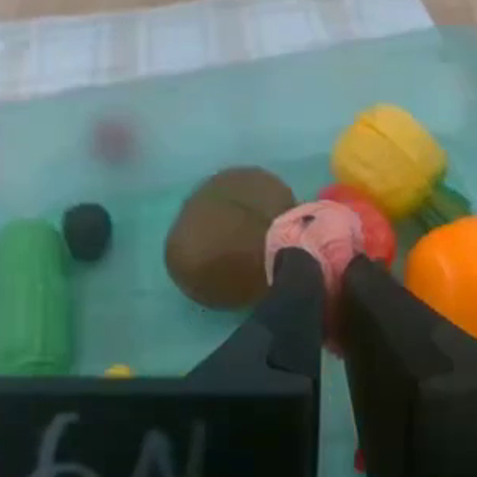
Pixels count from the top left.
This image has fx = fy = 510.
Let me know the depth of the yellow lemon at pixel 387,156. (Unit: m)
Roughly 0.23 meters.

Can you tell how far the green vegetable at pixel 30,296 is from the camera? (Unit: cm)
21 centimeters, roughly.

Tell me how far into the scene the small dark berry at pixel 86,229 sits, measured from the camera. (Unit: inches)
The camera is 9 inches from the small dark berry at pixel 86,229.

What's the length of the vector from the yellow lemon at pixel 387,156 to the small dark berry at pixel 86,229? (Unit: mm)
That's roughly 144 millimeters.

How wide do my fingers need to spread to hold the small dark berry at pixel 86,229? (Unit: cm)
Just about 2 centimeters.

